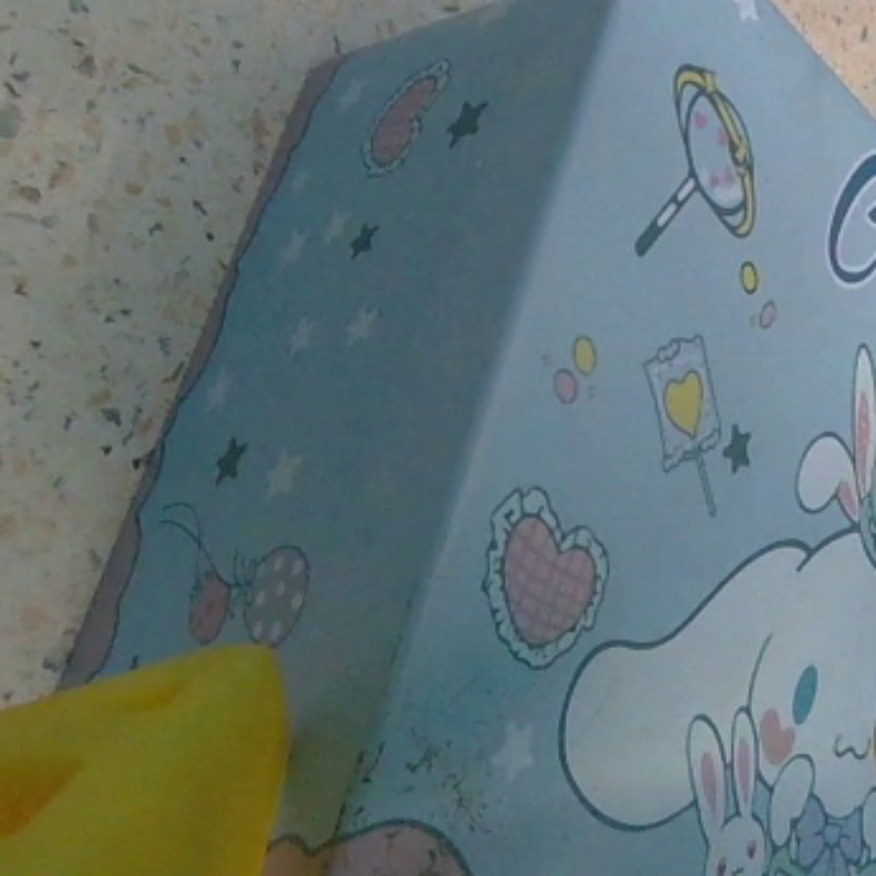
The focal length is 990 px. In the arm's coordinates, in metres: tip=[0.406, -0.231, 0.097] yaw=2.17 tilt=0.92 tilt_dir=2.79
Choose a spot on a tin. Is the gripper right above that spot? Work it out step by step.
Tin: pixel (770, 364)
Going straight down, the gripper lands at: (513, 676)
Offset right in the image ≈ 0.043 m
Offset up in the image ≈ 0.031 m
Image right, in the arm's axes = (cos(yaw), sin(yaw)) = (cos(2.17), sin(2.17)) = (-0.564, 0.826)
Image up, in the arm's axes = (-sin(yaw), cos(yaw)) = (-0.826, -0.564)
Move = offset right × image right + offset up × image up = 0.043 × (-0.564, 0.826) + 0.031 × (-0.826, -0.564) = (-0.050, 0.018) m
Target = tip + move = (0.406, -0.231) + (-0.050, 0.018) = (0.356, -0.213) m
Length of the move = √((-0.050)² + 0.018²) = 0.053 m
Lined up (within 0.02 m)? 0.053 ≥ 0.02, so no
